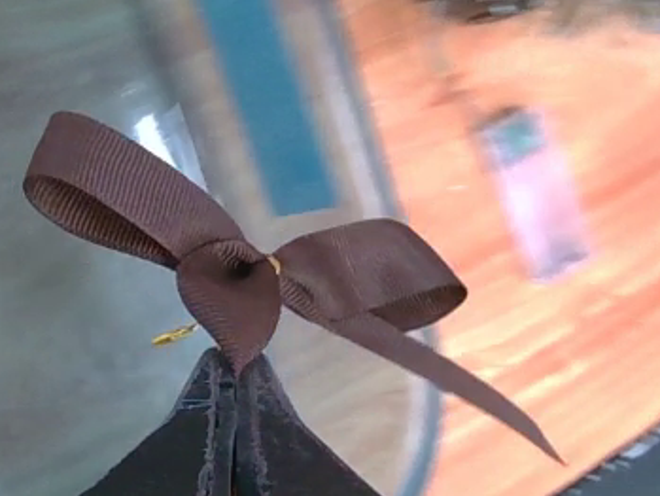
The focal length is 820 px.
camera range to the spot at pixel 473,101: 38.4 cm
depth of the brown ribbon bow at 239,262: 14.9 cm
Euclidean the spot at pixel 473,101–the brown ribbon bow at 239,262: 25.8 cm
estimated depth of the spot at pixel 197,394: 11.5 cm
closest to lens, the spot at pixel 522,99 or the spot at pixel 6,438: the spot at pixel 6,438
